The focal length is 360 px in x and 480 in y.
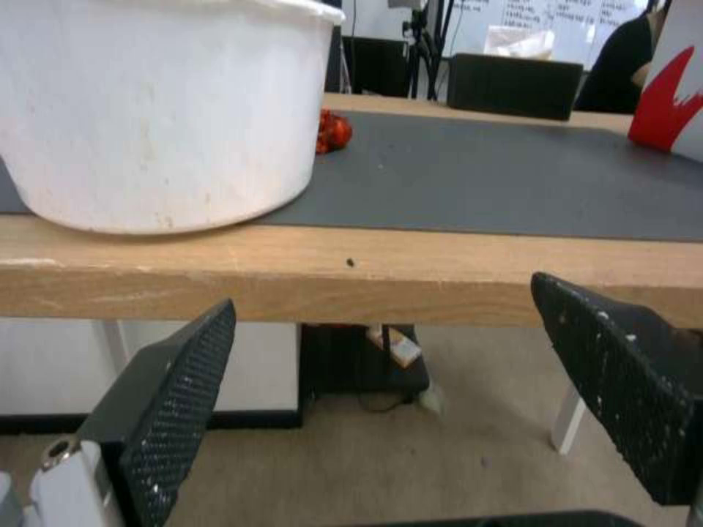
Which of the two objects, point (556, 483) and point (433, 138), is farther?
point (556, 483)

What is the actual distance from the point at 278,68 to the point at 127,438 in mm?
153

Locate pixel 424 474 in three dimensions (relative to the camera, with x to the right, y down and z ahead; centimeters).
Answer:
(21.6, 46.5, 105.4)

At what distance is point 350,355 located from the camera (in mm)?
1295

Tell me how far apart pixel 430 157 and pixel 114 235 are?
287 mm

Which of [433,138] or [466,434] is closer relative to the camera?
[433,138]

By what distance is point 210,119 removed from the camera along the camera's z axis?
0.556 feet

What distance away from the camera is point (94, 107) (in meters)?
0.153

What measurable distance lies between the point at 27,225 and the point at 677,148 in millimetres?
676

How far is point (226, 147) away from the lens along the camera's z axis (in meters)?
0.180

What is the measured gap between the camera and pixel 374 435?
1139 mm

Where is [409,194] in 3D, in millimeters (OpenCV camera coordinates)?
(45, -42, 278)

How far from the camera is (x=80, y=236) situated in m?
0.191

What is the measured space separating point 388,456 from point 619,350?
1097 mm

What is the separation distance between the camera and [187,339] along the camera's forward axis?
3.53 inches

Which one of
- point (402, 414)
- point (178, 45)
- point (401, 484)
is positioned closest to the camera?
point (178, 45)

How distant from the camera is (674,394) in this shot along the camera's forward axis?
6.7 cm

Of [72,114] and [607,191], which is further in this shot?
[607,191]

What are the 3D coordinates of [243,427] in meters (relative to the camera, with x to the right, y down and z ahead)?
(-0.343, 0.384, 1.123)

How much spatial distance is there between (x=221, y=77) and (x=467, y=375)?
136.1 cm

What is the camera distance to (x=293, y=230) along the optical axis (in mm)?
214

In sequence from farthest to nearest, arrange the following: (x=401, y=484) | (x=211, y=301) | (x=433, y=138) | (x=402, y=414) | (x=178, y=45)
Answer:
(x=402, y=414), (x=401, y=484), (x=433, y=138), (x=211, y=301), (x=178, y=45)

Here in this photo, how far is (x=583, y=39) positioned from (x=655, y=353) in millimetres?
3365
